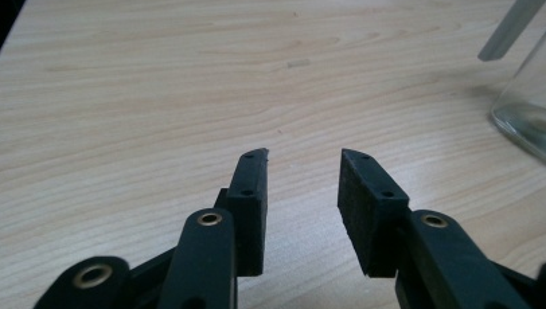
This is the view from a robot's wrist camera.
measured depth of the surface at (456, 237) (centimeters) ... 6
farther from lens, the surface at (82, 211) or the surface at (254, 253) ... surface at (82, 211)
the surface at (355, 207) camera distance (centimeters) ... 9
